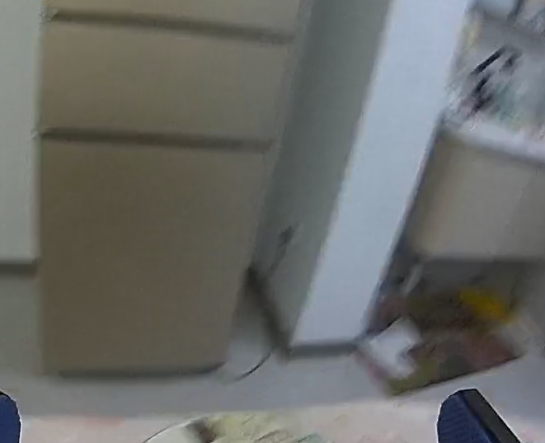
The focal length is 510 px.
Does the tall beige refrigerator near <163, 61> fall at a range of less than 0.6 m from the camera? no
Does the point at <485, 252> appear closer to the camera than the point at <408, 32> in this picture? no
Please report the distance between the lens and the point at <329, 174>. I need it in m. Looks like 1.43 m.
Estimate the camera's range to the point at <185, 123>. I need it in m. The camera is 1.05 m from the point at <185, 123>.
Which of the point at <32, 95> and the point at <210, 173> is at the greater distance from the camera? The point at <32, 95> is more distant.
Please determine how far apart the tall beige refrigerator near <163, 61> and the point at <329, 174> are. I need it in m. It's about 0.62 m.
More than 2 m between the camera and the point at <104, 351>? no
